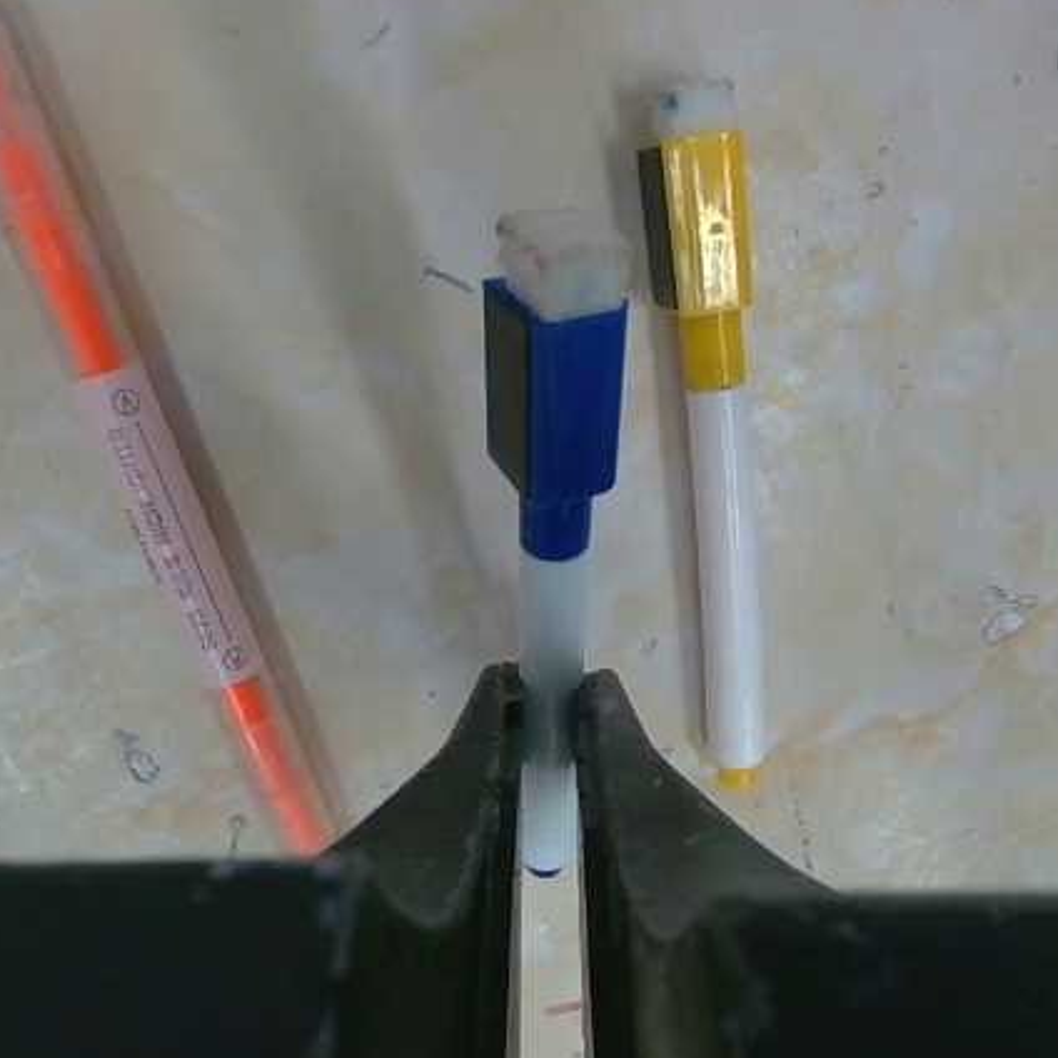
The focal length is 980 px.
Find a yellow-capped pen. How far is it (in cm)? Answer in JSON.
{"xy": [692, 170], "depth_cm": 13.0}
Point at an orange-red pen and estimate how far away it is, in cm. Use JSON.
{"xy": [43, 220], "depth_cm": 12.3}
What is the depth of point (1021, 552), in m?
0.176
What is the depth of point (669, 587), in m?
0.165
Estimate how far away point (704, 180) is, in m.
0.130
